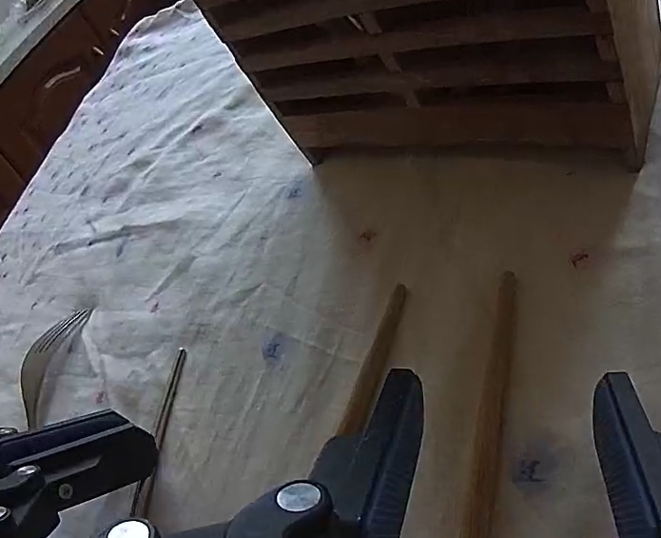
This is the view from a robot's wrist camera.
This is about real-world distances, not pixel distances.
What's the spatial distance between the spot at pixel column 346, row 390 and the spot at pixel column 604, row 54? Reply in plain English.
They're about 11.8 cm apart.
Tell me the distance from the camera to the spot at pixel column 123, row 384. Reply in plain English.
Approximately 22.9 cm.
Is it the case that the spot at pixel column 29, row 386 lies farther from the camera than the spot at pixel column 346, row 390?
Yes.
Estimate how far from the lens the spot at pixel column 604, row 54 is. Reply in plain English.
Close to 13.4 cm.
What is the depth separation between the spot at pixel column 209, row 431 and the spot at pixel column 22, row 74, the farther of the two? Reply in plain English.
84.6 cm behind.
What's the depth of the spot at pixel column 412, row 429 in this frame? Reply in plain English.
Roughly 10.1 cm.
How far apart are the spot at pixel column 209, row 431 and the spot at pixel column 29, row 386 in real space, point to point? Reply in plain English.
Looks like 12.4 cm.
